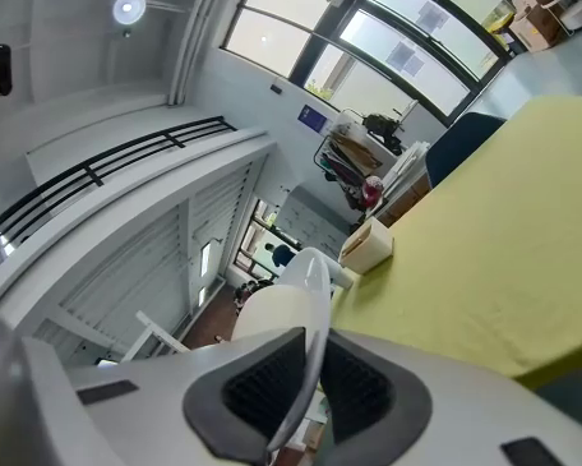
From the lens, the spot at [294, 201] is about 12.0 feet away.
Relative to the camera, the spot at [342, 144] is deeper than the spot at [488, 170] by 7.4 feet.
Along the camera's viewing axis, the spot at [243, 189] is 14.5 feet out.
